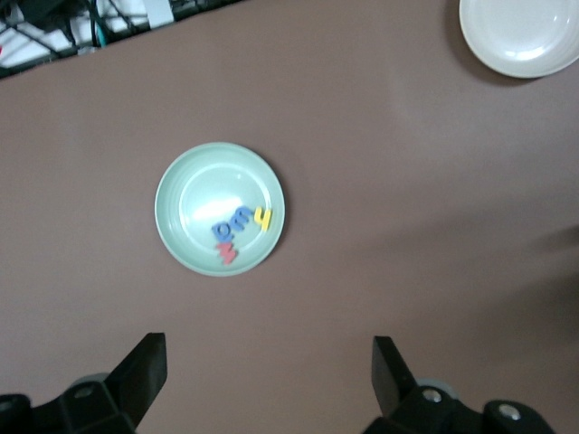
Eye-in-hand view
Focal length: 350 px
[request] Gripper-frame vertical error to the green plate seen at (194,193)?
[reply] up 2.8 in
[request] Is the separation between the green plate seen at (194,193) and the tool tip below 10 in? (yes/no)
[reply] no
